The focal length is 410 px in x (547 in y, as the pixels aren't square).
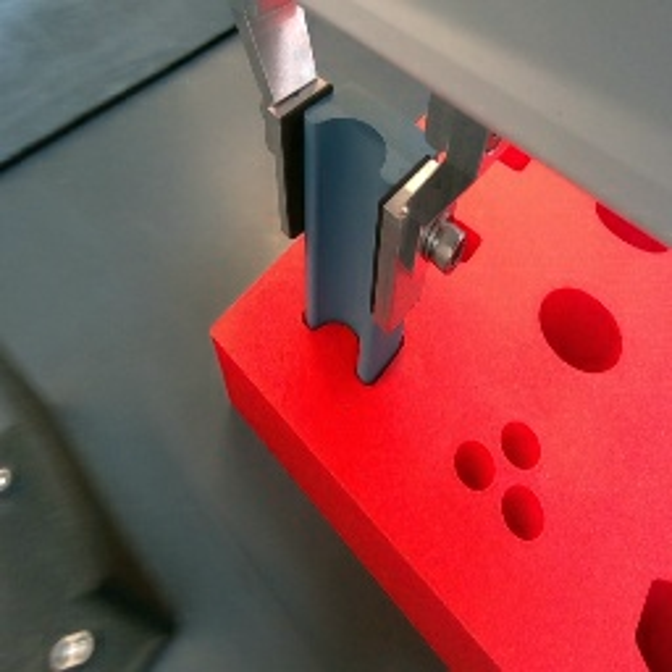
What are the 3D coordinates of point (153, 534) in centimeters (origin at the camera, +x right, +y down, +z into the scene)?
(-8.3, 7.0, 19.3)

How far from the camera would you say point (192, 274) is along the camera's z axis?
0.262 metres

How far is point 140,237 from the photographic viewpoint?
10.87 inches

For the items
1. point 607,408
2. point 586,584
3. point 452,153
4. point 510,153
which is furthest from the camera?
point 510,153

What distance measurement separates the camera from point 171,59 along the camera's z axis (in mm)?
361

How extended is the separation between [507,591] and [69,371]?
0.233 metres

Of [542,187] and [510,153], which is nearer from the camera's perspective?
[542,187]

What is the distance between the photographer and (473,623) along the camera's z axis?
0.425ft

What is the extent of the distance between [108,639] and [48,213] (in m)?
0.224

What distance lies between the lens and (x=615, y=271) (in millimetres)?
209

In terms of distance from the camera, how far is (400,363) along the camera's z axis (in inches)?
7.34

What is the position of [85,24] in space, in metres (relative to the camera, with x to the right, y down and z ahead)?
(-0.196, -0.189, 0.327)

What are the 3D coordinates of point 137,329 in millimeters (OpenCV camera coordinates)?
(-114, -3, 244)

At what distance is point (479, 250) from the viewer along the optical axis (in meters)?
0.216

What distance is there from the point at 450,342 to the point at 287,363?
0.250 feet

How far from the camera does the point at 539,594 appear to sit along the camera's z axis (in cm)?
14.3

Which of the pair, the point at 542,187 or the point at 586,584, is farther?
the point at 542,187

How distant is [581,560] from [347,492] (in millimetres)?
88

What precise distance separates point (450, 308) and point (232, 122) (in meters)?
0.226

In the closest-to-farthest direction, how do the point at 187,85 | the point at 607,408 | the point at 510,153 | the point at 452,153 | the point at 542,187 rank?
1. the point at 452,153
2. the point at 607,408
3. the point at 542,187
4. the point at 510,153
5. the point at 187,85

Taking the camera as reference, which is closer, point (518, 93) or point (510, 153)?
point (518, 93)

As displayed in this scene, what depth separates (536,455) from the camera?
0.169 meters

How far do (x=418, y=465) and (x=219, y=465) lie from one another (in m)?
0.101
